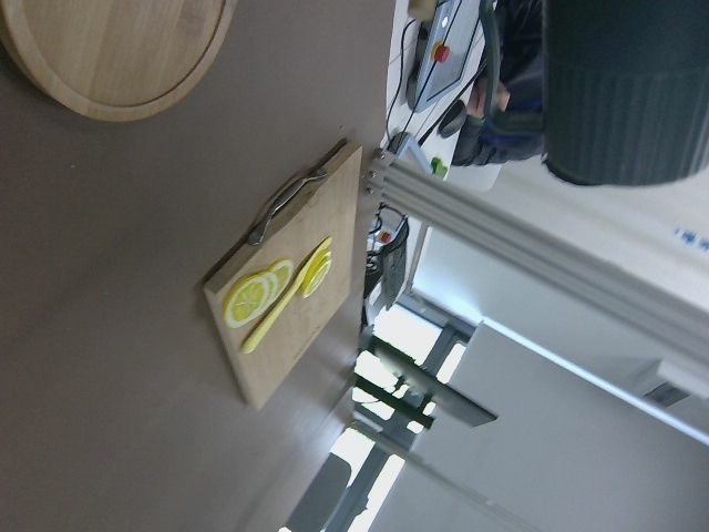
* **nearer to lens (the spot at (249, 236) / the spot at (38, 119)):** The spot at (38, 119)
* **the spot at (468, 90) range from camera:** 129cm
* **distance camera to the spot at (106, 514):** 51cm
